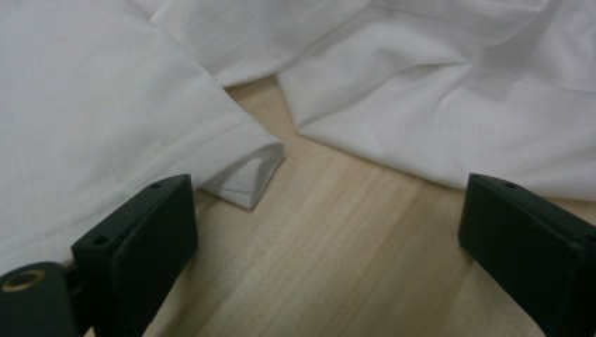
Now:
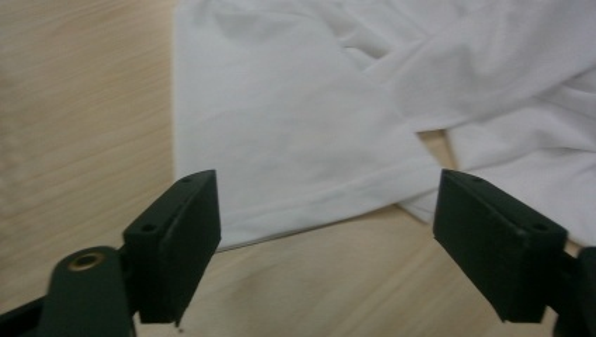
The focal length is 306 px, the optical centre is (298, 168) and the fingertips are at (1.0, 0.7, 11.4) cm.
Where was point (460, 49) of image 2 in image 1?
out of view
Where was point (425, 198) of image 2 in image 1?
[236, 175]
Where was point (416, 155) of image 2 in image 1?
[219, 116]
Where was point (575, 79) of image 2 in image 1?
out of view
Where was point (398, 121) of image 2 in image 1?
[191, 74]
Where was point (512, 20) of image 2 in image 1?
out of view
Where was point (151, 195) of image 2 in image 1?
out of view
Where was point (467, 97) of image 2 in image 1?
[285, 24]
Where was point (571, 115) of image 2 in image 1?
[424, 23]
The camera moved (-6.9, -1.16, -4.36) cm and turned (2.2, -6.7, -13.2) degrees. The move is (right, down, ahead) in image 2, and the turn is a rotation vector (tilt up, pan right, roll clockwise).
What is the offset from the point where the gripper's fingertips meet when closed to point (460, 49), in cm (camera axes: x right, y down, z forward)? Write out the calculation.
Same point in image 1: out of view, so can't triangulate
Depth ≈ 16.4 cm
Right of the camera = (x − centre x) × depth / focal length = (460 − 298) × 16.4 / 306 = 8.7 cm
Down from the camera = (y − centre y) × depth / focal length = (49 − 168) × 16.4 / 306 = -6.4 cm
Offset = (right, down, depth) − fingertips = (8.7, -6.4, 16.4) − (1.0, 0.7, 11.4) = (7.7, -7.1, 5.0) cm
Is that point where the fingertips would close? no
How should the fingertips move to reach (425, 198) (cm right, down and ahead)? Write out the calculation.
Same point in image 1: (236, 175)
Lens distortion: small
With the camera's turn undone = (236, 175) rotated by (-2.2, 6.7, 13.2) degrees = (271, 176)
Disparity in x = 271 − 425 = -154 px
Pixels from centre = 271 − 298 = -27 px
Depth = (focal length × move right − pixels from centre × move ahead) / disparity = (306 × (-6.9) − (-27) × (-4.36)) / (-154) = (-2111.4 − 117.72) / (-154) = -2229.12 / (-154) = 14.5 cm
Right of the camera = (x − centre x) × depth / focal length = (425 − 298) × 14.5 / 306 = 6.0 cm
Down from the camera = (y − centre y) × depth / focal length = (198 − 168) × 14.5 / 306 = 1.4 cm
Offset = (right, down, depth) − fingertips = (6.0, 1.4, 14.5) − (1.0, 0.7, 11.4) = (5.0, 0.7, 3.1) cm
Is that point where the fingertips would close? no
